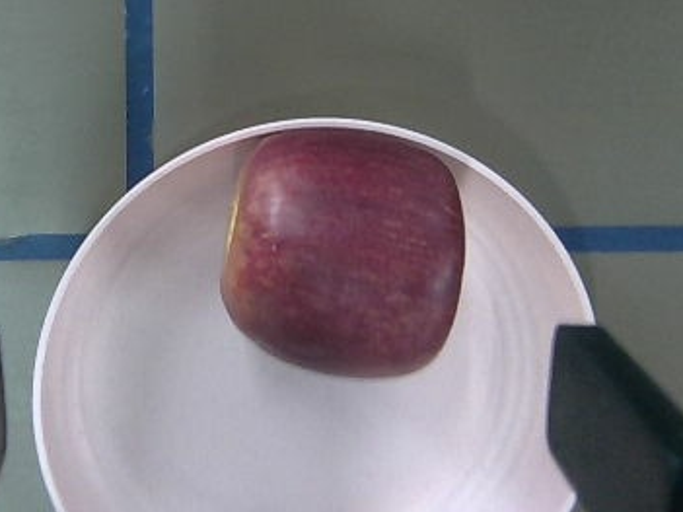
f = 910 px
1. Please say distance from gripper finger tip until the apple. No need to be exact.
102 millimetres
